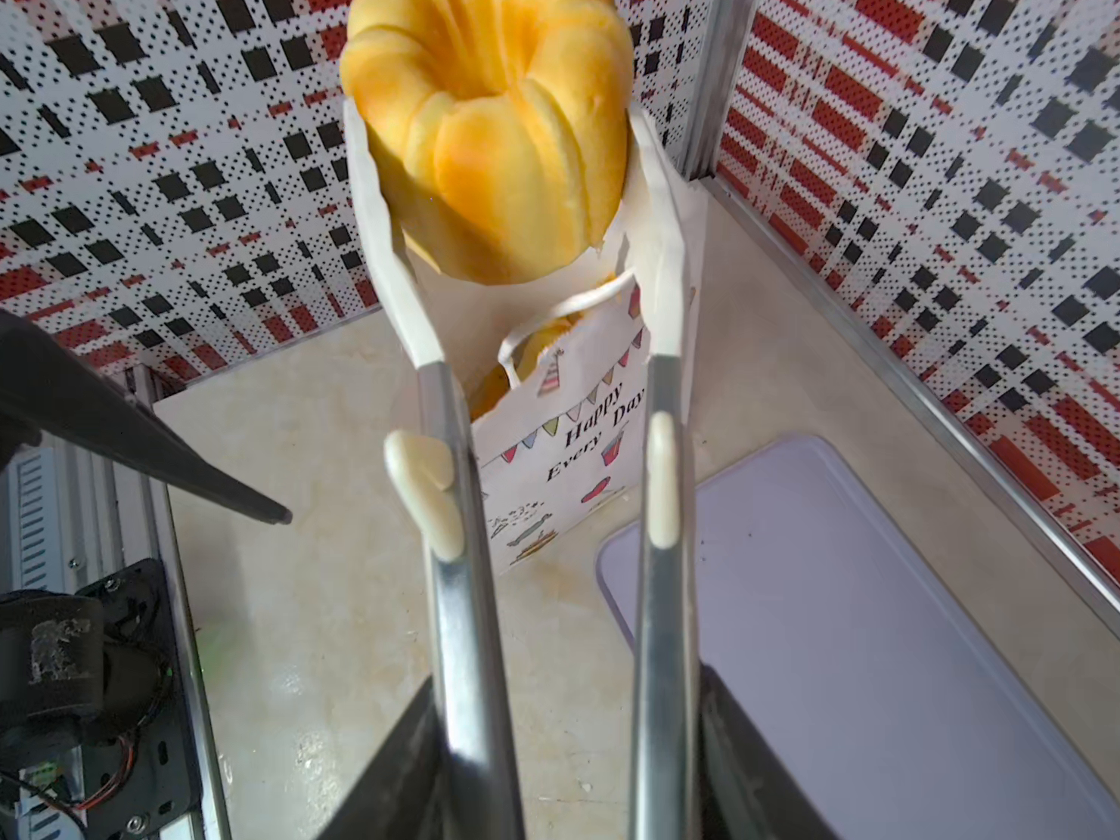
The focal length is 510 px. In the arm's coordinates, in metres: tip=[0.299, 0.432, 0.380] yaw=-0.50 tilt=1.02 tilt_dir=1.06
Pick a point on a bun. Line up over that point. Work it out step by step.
Bun: pixel (485, 131)
Spot straight below the gripper: (557, 751)
Gap right in the image ~ -0.022 m
Gap up in the image ~ 0.113 m
Image right, in the arm's axes = (cos(yaw), sin(yaw)) = (cos(-0.50), sin(-0.50)) = (0.878, -0.479)
Image up, in the arm's axes = (-sin(yaw), cos(yaw)) = (0.479, 0.878)
Move = gap right * image right + gap up * image up = -0.022 * (0.878, -0.479) + 0.113 * (0.479, 0.878) = (0.035, 0.110) m
Goal = tip + move = (0.299, 0.432) + (0.035, 0.110) = (0.334, 0.542) m
Length of the move = sqrt(0.035**2 + 0.110**2) = 0.115 m
Lined up already (within 0.02 m)? 0.115 >= 0.02, so no
